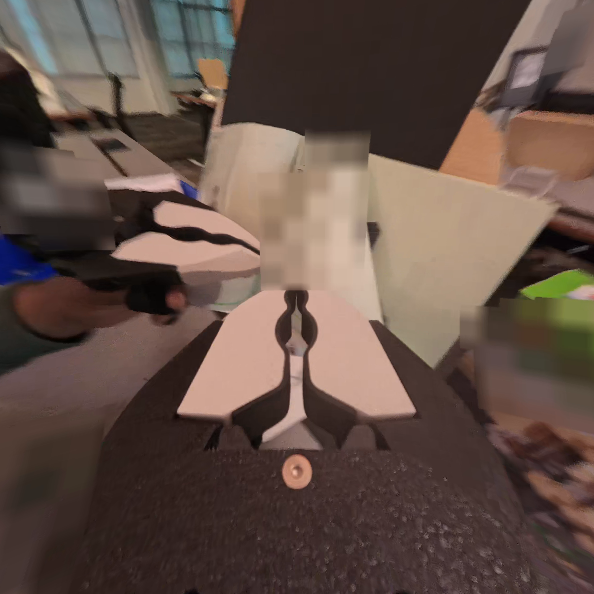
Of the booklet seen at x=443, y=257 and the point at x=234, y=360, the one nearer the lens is the point at x=234, y=360.
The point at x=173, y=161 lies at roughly 3629 millimeters from the camera.
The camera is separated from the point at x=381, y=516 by 44 millimeters.
